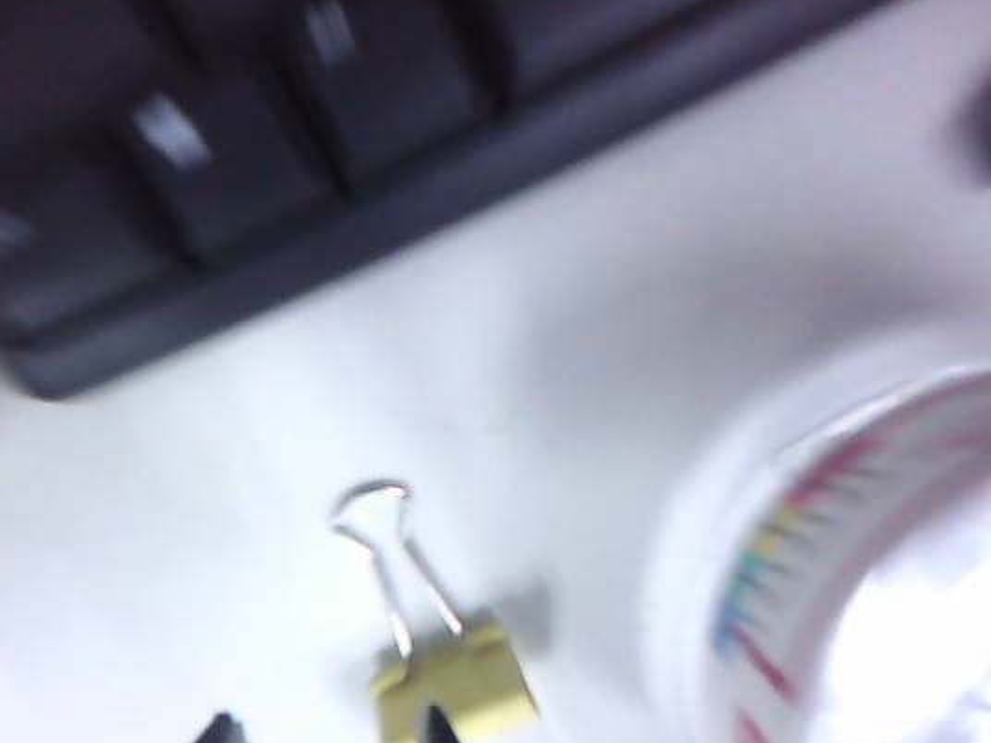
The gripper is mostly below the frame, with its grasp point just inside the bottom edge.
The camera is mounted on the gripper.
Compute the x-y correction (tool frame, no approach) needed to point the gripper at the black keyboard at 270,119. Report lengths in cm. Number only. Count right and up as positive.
-1.0, 5.8
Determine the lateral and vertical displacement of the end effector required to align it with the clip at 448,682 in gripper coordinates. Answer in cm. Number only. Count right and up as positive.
1.5, -3.3
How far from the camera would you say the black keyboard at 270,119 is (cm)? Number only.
11.0
